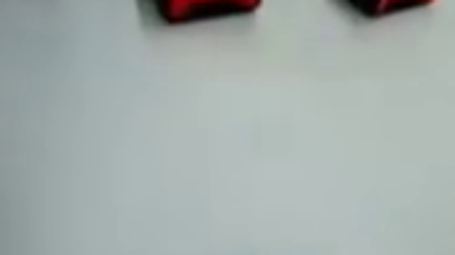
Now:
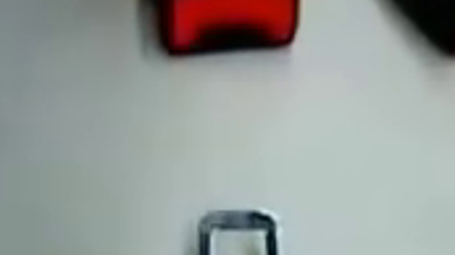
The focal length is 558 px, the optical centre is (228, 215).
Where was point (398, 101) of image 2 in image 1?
[332, 51]
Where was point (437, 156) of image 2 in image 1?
[364, 87]
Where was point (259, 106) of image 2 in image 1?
[228, 60]
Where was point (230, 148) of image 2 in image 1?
[210, 89]
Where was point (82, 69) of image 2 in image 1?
[89, 41]
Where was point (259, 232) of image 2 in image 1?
moved
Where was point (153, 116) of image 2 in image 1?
[150, 71]
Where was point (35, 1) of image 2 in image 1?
out of view
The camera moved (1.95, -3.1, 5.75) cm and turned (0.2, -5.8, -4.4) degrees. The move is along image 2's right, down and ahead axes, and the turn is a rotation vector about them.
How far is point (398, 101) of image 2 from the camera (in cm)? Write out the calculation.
In image 1: (332, 51)
Lens distortion: too large to triangulate
Depth ≈ 18.7 cm
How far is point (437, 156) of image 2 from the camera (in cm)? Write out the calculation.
In image 1: (364, 87)
Lens distortion: too large to triangulate
Depth ≈ 17.5 cm
